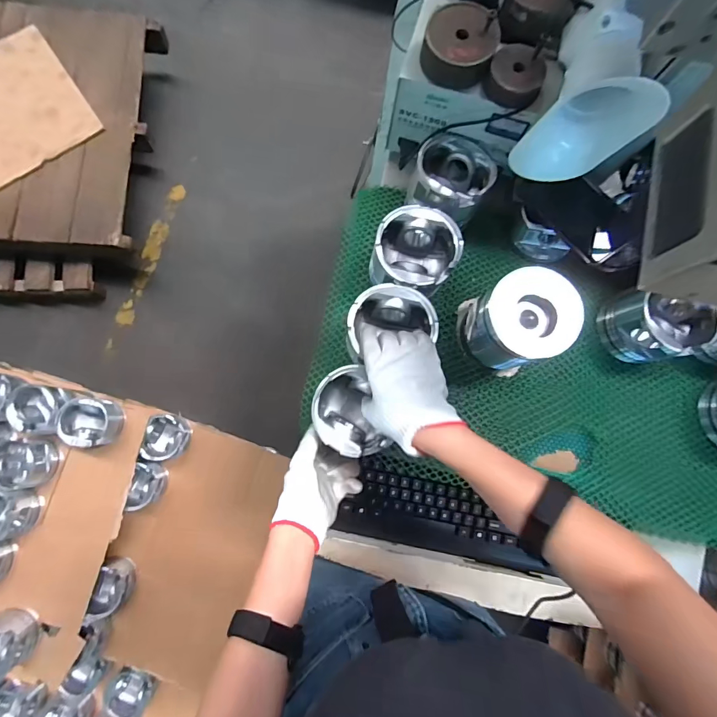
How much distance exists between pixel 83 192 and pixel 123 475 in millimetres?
869

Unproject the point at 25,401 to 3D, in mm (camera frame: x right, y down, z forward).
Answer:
(-776, 102, 870)

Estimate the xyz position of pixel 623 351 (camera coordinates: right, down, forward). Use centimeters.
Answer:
(39.1, -0.9, 62.0)

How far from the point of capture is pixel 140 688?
96.8cm

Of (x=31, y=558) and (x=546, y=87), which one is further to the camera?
(x=31, y=558)

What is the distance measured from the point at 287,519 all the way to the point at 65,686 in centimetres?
105.0

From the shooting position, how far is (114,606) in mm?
898

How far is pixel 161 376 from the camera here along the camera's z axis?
1479mm

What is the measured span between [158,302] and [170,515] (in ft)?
2.606

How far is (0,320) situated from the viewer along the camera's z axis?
1.250 meters

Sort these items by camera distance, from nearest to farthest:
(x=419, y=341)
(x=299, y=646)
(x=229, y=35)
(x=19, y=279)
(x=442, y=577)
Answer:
1. (x=299, y=646)
2. (x=419, y=341)
3. (x=442, y=577)
4. (x=19, y=279)
5. (x=229, y=35)

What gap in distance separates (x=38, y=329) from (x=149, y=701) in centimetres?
116.3

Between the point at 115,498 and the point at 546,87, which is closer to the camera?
the point at 546,87

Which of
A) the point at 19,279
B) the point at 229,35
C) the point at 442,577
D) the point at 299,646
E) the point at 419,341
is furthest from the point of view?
the point at 229,35

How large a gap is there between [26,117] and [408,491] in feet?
5.204

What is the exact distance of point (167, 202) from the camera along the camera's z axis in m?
1.415

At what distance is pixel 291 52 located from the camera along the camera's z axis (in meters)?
1.692

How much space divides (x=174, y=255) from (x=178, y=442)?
2.656ft

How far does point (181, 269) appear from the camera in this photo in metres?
1.483

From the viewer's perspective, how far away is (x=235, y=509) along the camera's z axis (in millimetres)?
1092

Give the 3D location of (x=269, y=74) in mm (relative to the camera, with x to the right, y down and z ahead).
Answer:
(-400, -1248, 1733)

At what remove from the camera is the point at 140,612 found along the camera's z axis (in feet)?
3.250

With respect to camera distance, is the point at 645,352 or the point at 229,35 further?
the point at 229,35
